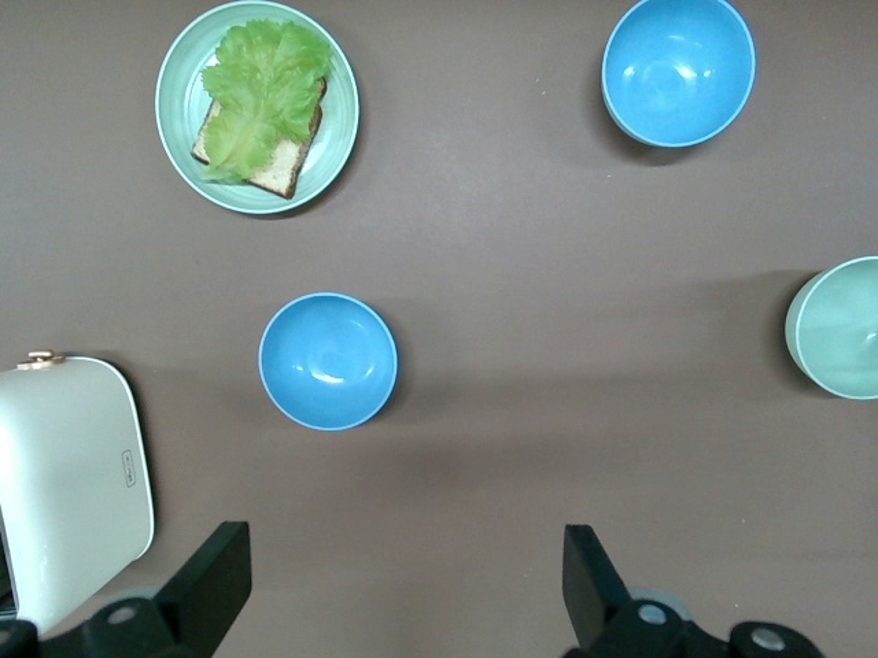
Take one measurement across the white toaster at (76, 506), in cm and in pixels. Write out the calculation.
True size ≈ 24.0 cm
Opposite edges: (76, 357), (76, 607)
Size in the image = 607 - 357 = 250 px
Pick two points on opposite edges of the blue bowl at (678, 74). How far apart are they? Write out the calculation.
True size ≈ 13.2 cm
Opposite edges: (602, 73), (755, 73)
Size in the image = 755 - 602 = 153 px
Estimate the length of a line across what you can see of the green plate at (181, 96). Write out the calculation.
True size ≈ 20.0 cm
Opposite edges: (155, 107), (358, 107)
Size in the image = 358 - 155 = 203 px
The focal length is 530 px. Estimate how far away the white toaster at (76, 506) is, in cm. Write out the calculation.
Depth = focal length * true size / size in the image = 530 * 24.0 / 250 = 50.9 cm
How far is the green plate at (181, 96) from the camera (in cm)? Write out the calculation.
Depth = focal length * true size / size in the image = 530 * 20.0 / 203 = 52.2 cm
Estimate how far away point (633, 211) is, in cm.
53.2
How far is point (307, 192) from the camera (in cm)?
53.4
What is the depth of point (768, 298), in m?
0.538
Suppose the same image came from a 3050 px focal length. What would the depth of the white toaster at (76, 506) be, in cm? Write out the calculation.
Depth = focal length * true size / size in the image = 3050 * 24.0 / 250 = 292.8 cm
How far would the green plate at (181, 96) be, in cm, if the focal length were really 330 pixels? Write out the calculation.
Depth = focal length * true size / size in the image = 330 * 20.0 / 203 = 32.5 cm
